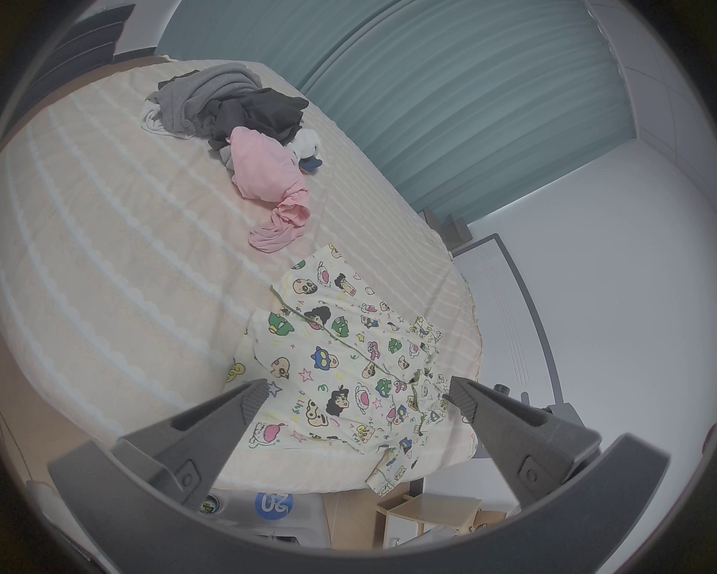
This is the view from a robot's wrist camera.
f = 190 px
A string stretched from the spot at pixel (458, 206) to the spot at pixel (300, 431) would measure 190.6 cm.
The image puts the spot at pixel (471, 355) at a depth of 79.2 cm.
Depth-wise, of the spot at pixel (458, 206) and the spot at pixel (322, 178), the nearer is the spot at pixel (322, 178).
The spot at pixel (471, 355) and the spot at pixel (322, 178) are 95.7 cm apart.
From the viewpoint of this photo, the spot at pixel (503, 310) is 101.6 cm away.
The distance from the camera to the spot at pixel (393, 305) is 60.1 cm.
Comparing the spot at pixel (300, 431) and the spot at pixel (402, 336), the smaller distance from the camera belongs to the spot at pixel (300, 431).
